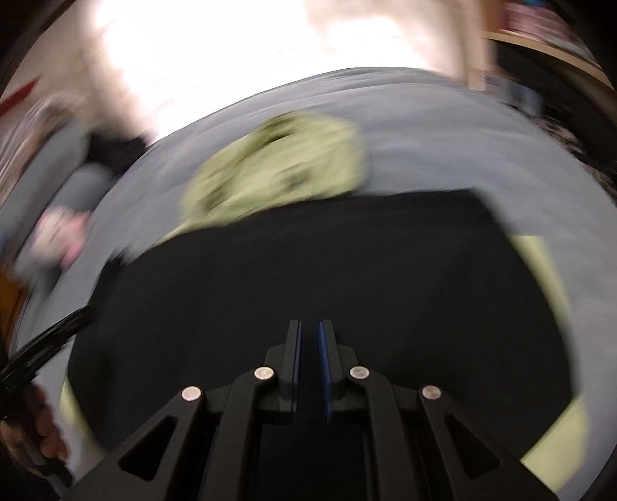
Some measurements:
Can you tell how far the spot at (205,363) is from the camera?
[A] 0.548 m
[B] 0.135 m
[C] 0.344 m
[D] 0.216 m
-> [B] 0.135 m
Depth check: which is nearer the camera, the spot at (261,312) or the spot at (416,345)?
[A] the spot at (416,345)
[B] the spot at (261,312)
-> [A] the spot at (416,345)
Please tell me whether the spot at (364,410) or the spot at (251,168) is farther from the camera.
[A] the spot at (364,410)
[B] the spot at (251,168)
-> [B] the spot at (251,168)
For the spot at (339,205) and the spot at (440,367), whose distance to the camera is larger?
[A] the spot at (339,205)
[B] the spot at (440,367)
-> [A] the spot at (339,205)
